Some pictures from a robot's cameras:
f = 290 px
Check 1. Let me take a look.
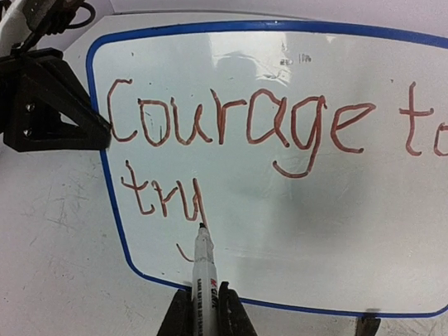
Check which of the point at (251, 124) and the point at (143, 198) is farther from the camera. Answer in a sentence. Between the point at (251, 124) and the point at (143, 198), the one lying at greater depth is the point at (143, 198).
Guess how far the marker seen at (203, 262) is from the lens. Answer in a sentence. The marker seen at (203, 262) appears at a camera distance of 115 mm.
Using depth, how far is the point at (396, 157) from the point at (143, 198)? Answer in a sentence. Measured in 3D, the distance from the point at (396, 157) to the point at (143, 198) is 171 mm.
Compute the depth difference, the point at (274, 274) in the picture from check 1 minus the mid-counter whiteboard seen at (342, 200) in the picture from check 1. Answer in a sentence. Along the viewing axis, the point at (274, 274) in the picture from check 1 lies beyond the mid-counter whiteboard seen at (342, 200) in the picture from check 1 by 39 mm.
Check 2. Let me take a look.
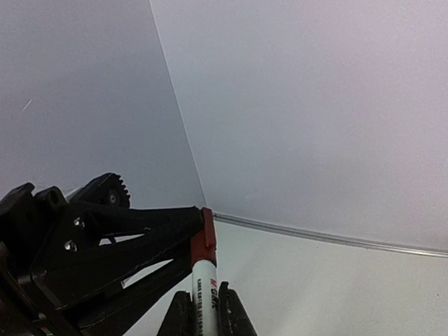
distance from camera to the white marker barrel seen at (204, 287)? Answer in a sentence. The depth of the white marker barrel seen at (204, 287) is 94 mm.
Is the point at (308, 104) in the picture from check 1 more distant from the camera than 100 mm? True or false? true
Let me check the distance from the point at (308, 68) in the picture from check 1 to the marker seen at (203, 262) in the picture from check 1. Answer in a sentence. Measured in 3D, the distance from the point at (308, 68) in the picture from check 1 to the marker seen at (203, 262) in the picture from check 1 is 107 mm.
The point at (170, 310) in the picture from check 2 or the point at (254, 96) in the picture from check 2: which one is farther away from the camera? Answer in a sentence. Ranking the point at (170, 310) in the picture from check 2 and the point at (254, 96) in the picture from check 2 by depth, the farther comes out as the point at (254, 96) in the picture from check 2.
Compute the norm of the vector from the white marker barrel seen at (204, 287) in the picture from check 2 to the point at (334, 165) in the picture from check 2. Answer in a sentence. The actual distance between the white marker barrel seen at (204, 287) in the picture from check 2 and the point at (334, 165) in the picture from check 2 is close to 530 mm.
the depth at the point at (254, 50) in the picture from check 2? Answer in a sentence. By my estimate, the point at (254, 50) in the picture from check 2 is 555 mm from the camera.
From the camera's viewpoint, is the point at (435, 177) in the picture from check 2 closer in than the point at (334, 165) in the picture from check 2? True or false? true
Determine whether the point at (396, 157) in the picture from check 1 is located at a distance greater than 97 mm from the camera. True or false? true
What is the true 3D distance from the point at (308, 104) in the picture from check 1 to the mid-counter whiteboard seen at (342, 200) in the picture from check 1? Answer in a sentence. The distance separating the point at (308, 104) in the picture from check 1 and the mid-counter whiteboard seen at (342, 200) in the picture from check 1 is roughly 62 mm.
